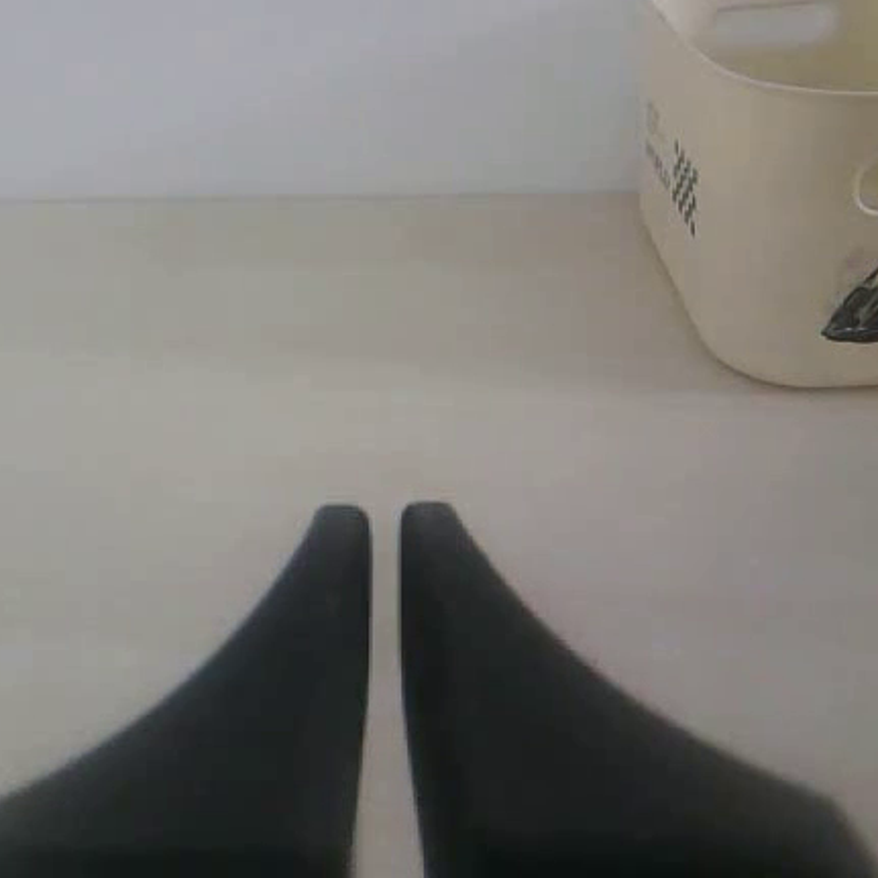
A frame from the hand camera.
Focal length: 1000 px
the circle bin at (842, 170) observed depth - 38.2cm
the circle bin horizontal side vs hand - right
